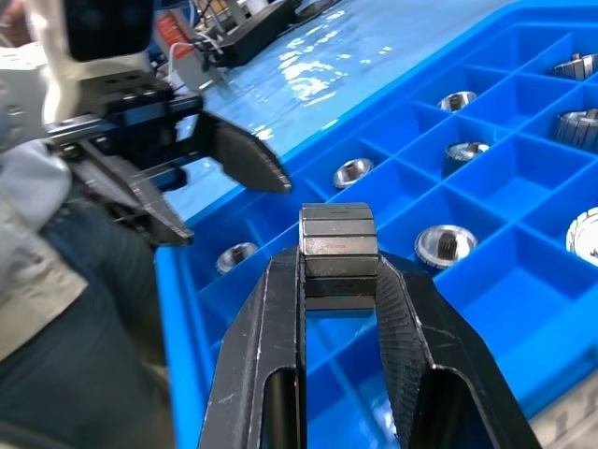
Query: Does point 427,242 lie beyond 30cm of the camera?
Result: No.
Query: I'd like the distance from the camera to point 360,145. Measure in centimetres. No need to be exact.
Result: 28cm.
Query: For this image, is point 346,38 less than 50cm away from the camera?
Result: No.
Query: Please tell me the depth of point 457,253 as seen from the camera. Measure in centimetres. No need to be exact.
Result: 18cm.
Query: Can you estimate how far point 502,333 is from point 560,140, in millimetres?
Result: 126mm.
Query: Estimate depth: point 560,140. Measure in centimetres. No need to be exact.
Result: 21cm.
